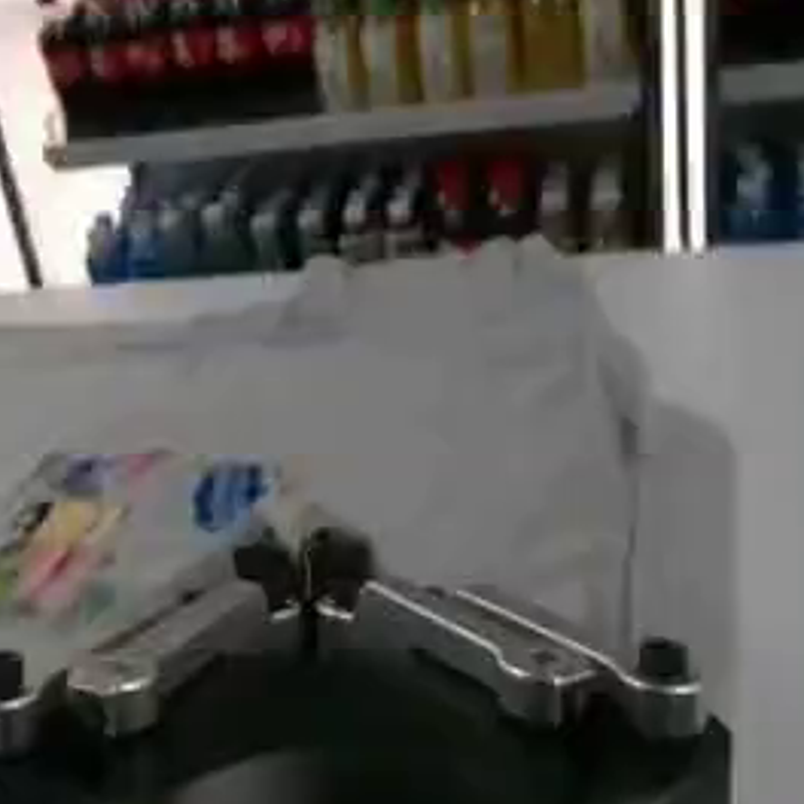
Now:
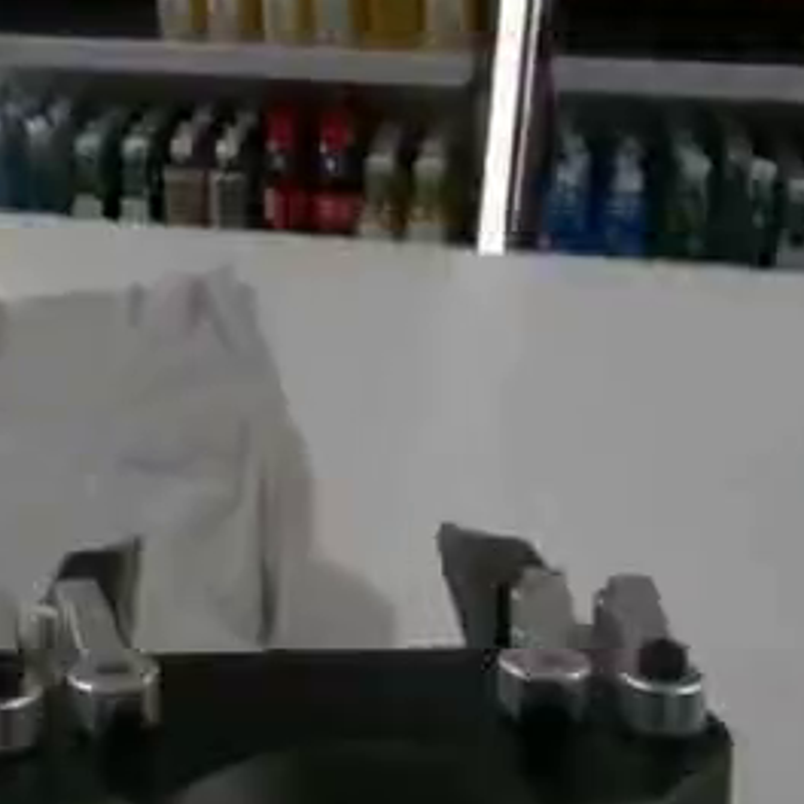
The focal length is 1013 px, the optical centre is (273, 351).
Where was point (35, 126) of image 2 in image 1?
[210, 213]
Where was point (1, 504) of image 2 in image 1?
[321, 521]
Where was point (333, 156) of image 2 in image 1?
[505, 202]
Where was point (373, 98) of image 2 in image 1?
[537, 142]
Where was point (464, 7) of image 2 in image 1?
[622, 38]
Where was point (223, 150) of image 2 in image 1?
[395, 210]
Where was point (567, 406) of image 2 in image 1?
out of view
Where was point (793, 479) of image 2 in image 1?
out of view
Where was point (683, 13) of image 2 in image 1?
out of view
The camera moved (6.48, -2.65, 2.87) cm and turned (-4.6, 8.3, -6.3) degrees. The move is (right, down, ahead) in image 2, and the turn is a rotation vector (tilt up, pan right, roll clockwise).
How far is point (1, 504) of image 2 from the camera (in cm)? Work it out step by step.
In image 1: (321, 521)
Lens distortion: small
Corrected for the turn = (321, 521) rotated by (4.6, -8.3, 6.3) degrees = (160, 435)
Disparity in x = 160 − 1 = 159 px
Pixels from centre = 160 − 273 = -113 px
Depth = (focal length × move right − pixels from centre × move ahead) ÷ disparity = (1013 × 6.48 − (-113) × 2.87) ÷ 159 = (6564.24 − (-324.31)) ÷ 159 = 6888.55 ÷ 159 = 43.3 cm
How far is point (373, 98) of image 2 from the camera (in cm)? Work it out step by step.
In image 1: (537, 142)
Lens distortion: small
Corrected for the turn = (537, 142) rotated by (4.6, -8.3, 6.3) degrees = (414, 85)
Disparity in x = 414 − 373 = 41 px
Pixels from centre = 414 − 273 = 141 px
Depth = (focal length × move right − pixels from centre × move ahead) ÷ disparity = (1013 × 6.48 − 141 × 2.87) ÷ 41 = (6564.24 − 404.67) ÷ 41 = 6159.57 ÷ 41 = 150.2 cm
